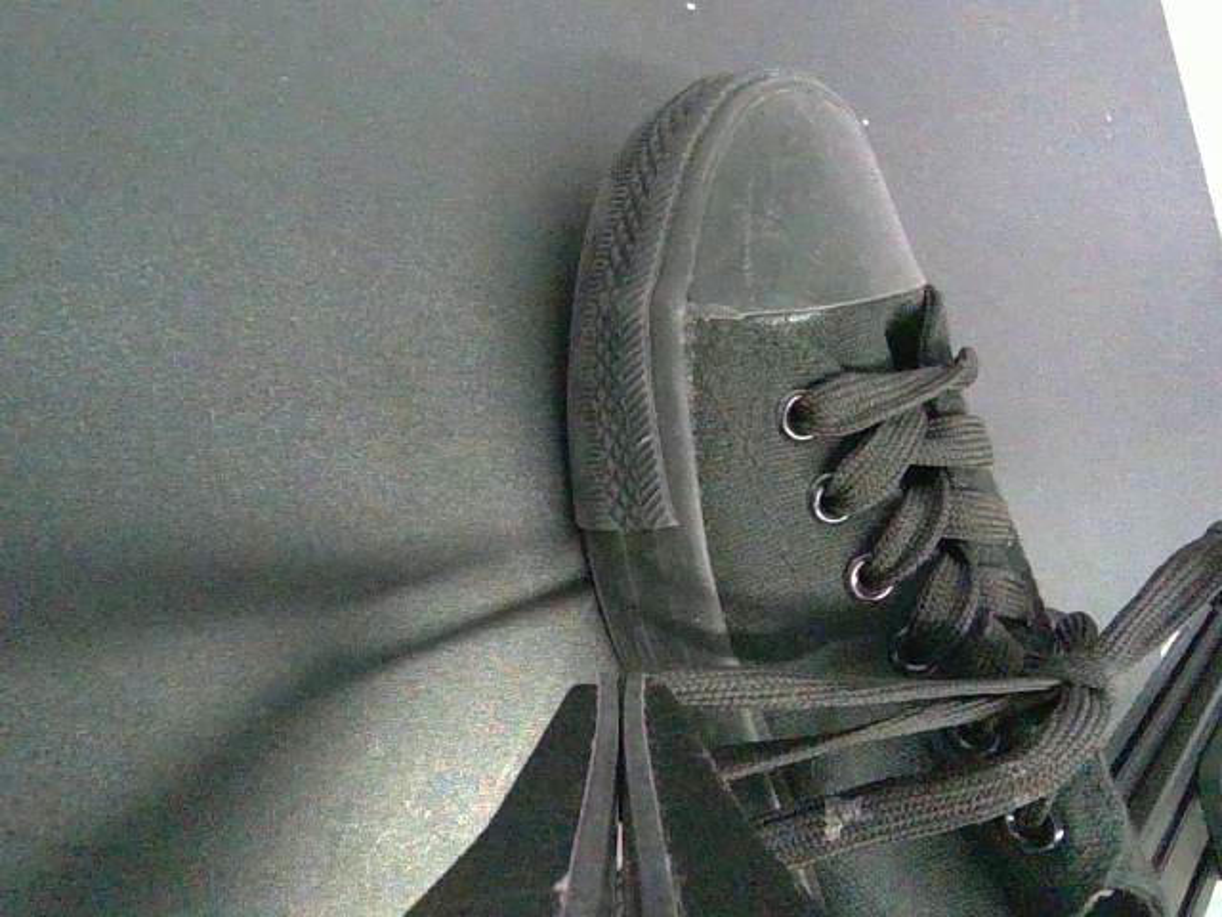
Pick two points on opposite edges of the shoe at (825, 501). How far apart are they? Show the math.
Real size ≈ 14.7 cm
Edge pixels: (588, 235), (1142, 857)
Apparent size = √((1142 - 588)² + (857 - 235)²) = 833 px
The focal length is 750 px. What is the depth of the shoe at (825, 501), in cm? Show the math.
Depth = focal length · real size / apparent size = 750 · 14.7 / 833 = 13.2 cm
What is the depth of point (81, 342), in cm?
9.8
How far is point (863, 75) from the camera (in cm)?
24.5
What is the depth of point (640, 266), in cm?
13.0
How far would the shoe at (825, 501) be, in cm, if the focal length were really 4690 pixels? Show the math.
Depth = focal length · real size / apparent size = 4690 · 14.7 / 833 = 82.8 cm
